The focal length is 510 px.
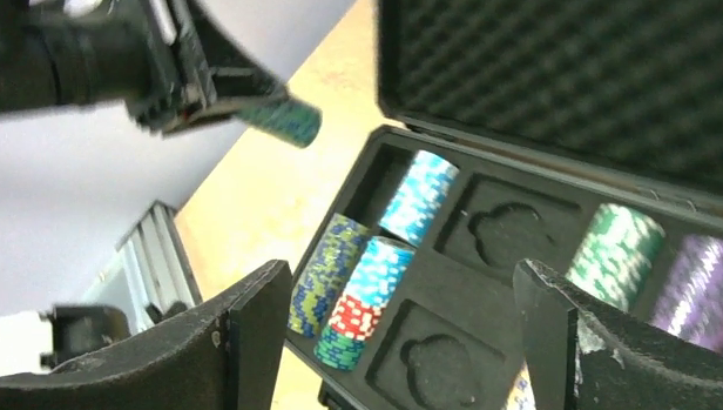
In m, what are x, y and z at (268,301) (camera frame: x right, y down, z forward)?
(-0.023, 0.024, 0.128)

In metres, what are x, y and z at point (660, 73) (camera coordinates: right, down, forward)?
(0.178, -0.079, 0.288)

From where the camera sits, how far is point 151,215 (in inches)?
29.99

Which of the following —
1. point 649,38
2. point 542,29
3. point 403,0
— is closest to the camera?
point 649,38

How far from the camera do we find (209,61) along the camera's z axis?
371mm

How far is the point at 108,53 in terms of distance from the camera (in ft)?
1.098

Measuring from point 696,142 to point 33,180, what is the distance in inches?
28.37

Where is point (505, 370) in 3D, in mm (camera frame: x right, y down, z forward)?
(89, 102, 305)

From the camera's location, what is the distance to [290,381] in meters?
0.481

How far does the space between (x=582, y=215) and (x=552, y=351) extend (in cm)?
22.8

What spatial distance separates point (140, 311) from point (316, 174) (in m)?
0.308

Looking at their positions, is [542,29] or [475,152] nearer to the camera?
[542,29]

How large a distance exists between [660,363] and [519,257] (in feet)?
0.959

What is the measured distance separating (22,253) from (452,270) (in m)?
0.633

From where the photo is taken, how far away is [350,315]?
38.0cm

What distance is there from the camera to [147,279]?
27.61 inches

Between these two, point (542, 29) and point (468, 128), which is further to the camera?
point (468, 128)

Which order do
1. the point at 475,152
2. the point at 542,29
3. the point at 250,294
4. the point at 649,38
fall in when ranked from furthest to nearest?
the point at 475,152
the point at 542,29
the point at 649,38
the point at 250,294

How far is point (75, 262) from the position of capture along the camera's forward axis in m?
0.764

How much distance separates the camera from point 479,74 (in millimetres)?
391

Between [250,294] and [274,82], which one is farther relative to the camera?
[274,82]

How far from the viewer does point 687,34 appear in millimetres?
272

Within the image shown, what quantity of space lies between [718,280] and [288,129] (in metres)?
0.321
